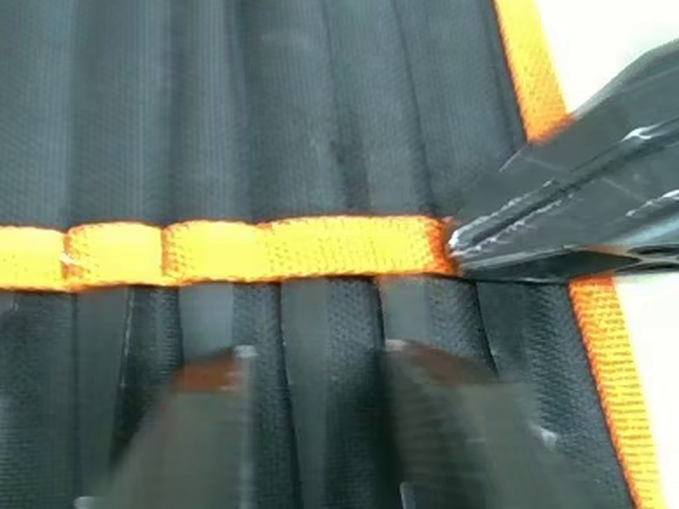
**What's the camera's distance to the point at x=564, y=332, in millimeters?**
114 mm

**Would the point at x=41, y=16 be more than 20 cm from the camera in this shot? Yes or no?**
no

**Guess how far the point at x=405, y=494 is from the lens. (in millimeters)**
96 mm

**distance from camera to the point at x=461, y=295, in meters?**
0.115 m

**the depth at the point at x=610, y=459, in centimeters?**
10.6 cm

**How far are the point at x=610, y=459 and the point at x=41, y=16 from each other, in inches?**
4.9 in

